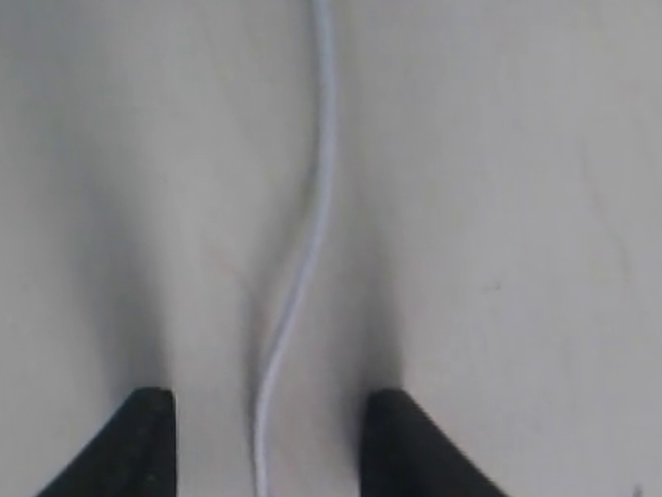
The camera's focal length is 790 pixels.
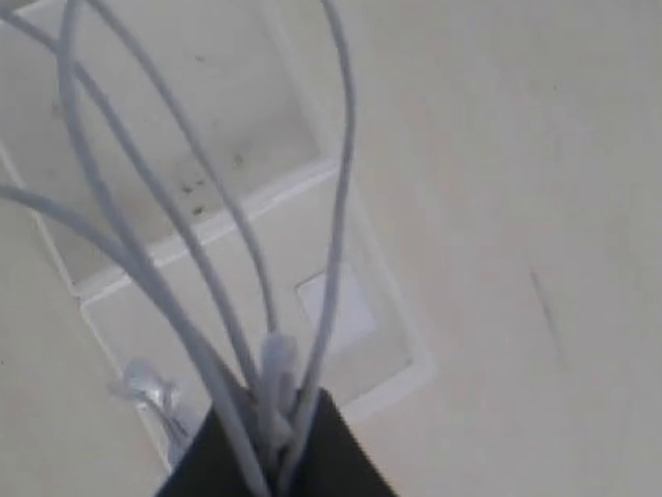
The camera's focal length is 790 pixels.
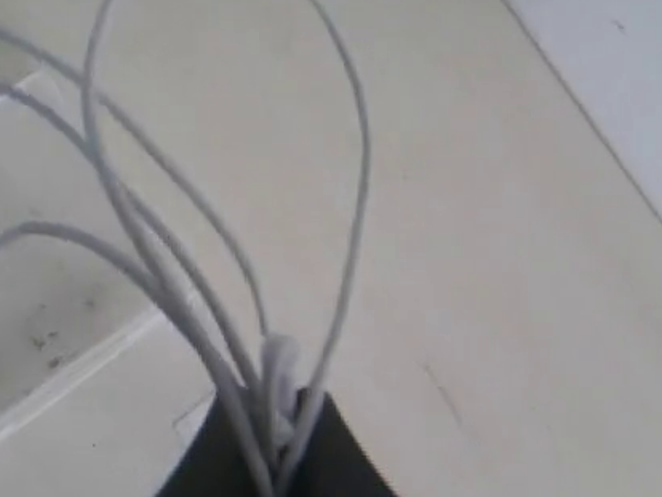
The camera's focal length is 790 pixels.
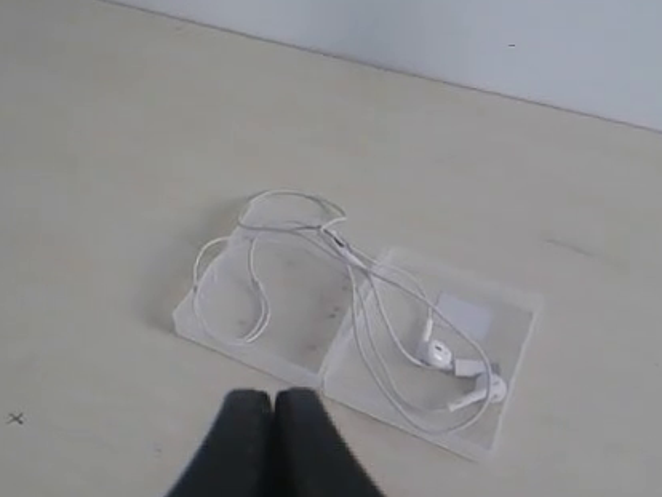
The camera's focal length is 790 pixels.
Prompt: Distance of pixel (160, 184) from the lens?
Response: About 0.547 meters

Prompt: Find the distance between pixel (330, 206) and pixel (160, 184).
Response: About 0.121 meters

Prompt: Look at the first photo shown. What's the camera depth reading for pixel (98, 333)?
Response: About 0.123 meters

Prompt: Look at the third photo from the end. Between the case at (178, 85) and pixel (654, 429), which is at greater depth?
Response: Pixel (654, 429)

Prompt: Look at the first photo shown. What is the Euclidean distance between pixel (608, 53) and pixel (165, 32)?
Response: About 0.063 meters

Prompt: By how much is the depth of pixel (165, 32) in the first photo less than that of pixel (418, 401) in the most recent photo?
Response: 0.325 meters

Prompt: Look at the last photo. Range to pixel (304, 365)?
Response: About 0.451 meters

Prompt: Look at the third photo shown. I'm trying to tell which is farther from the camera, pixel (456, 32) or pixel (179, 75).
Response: Pixel (456, 32)

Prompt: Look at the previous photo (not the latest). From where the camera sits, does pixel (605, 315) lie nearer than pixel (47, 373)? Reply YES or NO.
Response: NO

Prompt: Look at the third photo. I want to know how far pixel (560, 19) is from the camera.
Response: About 0.348 meters

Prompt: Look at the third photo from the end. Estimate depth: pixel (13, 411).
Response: About 0.272 meters

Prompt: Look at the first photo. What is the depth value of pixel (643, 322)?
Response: About 0.124 meters

